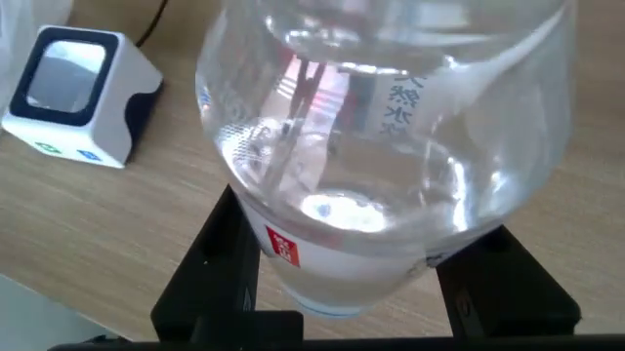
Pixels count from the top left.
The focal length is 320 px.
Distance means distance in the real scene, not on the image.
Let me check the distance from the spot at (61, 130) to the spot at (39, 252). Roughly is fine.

Taking depth into account, the spot at (61, 130) and the spot at (39, 252) are 0.12 m apart.

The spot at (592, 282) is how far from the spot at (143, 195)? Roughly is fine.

The spot at (592, 282) lies at a distance from the spot at (143, 195) of about 0.39 m.

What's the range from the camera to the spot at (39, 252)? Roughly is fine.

In camera coordinates, the spot at (39, 252) has a depth of 0.29 m.

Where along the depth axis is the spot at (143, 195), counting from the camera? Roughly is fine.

In camera coordinates, the spot at (143, 195) has a depth of 0.30 m.

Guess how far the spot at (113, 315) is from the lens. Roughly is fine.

The camera sees the spot at (113, 315) at a depth of 0.26 m.

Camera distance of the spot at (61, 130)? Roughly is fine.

The distance from the camera to the spot at (61, 130) is 0.27 m.

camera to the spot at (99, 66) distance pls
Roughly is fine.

From the viewpoint of this photo, the spot at (99, 66) is 0.30 m away.

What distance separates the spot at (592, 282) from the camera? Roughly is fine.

The camera sees the spot at (592, 282) at a depth of 0.25 m.

